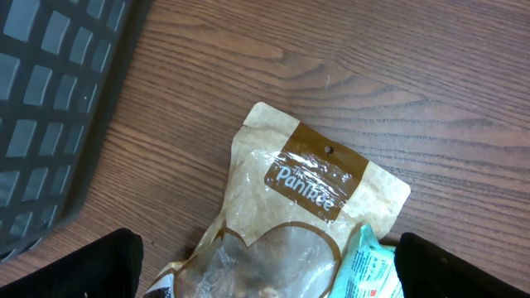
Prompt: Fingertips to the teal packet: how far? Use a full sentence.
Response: From the fingertips, the distance to the teal packet comes to 15.0 cm.

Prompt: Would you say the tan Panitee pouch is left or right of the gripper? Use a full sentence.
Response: The lateral correction needed for the tan Panitee pouch is to the right.

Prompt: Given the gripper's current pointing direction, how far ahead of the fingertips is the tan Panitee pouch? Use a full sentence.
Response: The forward distance from the fingertips along the gripper's axis to the tan Panitee pouch is 11.4 cm.

